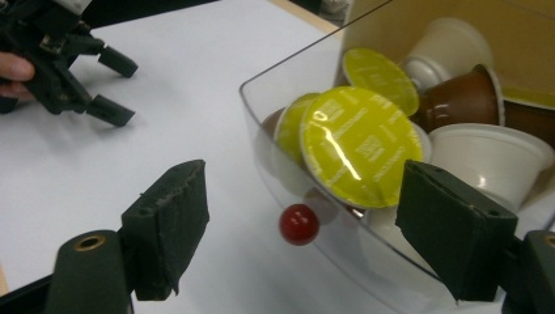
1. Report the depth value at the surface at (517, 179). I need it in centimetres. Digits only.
13
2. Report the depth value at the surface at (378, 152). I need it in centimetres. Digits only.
11
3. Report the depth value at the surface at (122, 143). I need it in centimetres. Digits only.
30
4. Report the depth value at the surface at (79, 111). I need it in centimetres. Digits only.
27
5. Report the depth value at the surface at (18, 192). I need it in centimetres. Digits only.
25
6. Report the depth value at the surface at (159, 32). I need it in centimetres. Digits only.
45
